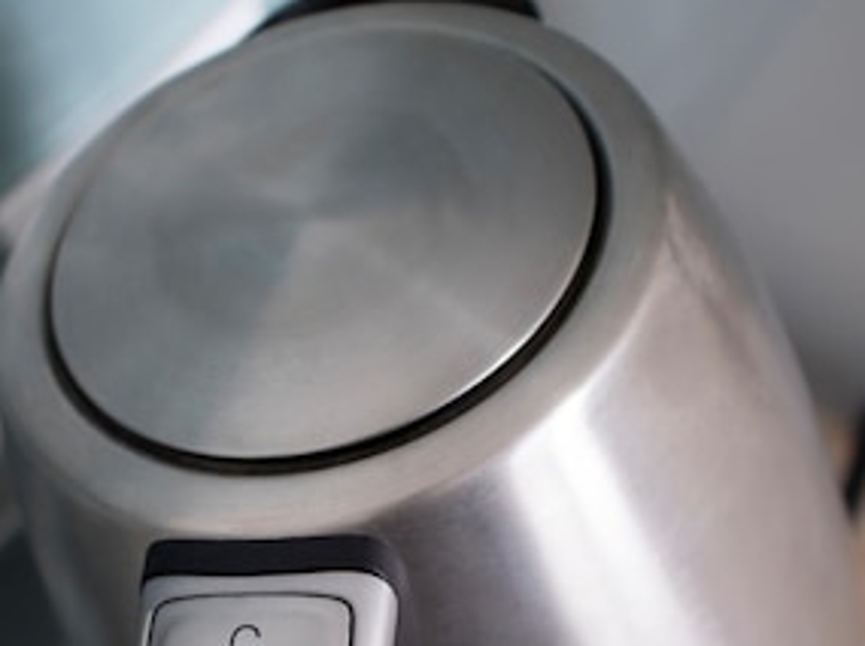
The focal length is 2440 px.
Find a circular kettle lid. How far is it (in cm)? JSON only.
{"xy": [323, 238], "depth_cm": 45.6}
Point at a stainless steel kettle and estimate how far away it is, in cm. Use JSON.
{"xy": [456, 611], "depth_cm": 43.9}
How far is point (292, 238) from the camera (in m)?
0.458
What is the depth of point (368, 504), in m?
0.424
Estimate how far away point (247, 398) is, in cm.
44.0
